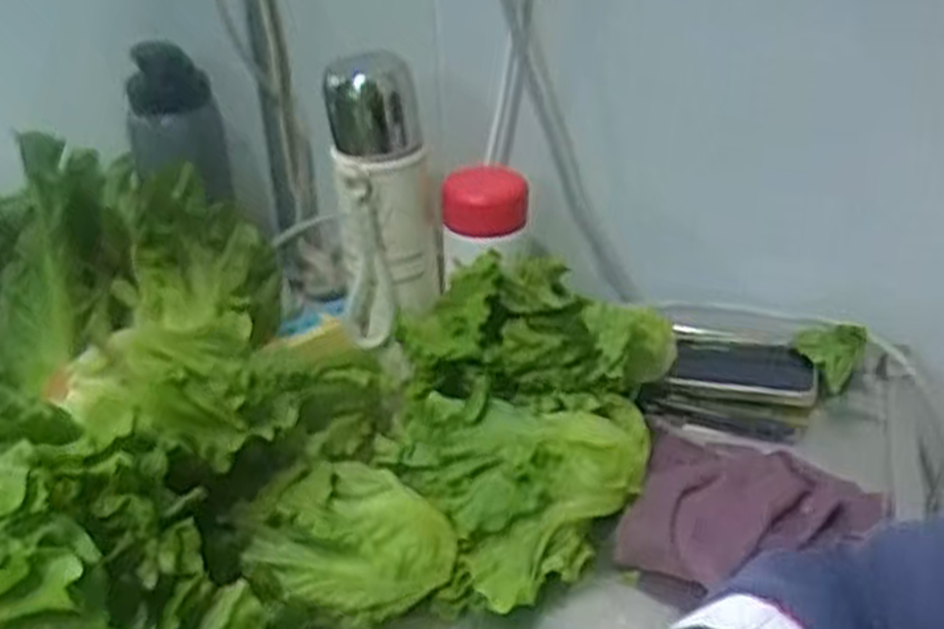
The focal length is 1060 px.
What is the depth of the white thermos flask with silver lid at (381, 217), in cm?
78.5
